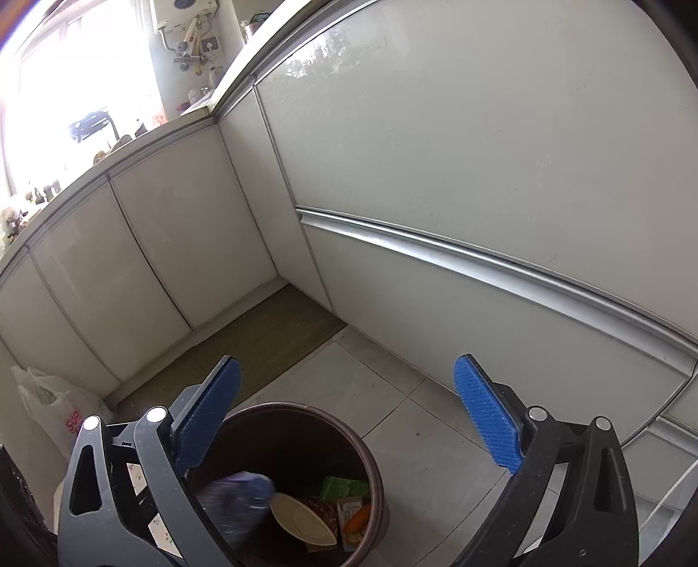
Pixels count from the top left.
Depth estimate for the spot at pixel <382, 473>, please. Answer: 0.438m
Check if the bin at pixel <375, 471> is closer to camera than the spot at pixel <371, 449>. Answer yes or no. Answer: Yes
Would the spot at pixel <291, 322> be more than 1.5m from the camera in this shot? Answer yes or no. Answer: No
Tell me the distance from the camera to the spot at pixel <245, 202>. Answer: 0.847m
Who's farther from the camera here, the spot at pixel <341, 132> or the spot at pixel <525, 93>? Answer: The spot at pixel <341, 132>
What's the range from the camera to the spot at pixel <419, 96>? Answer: 0.203m
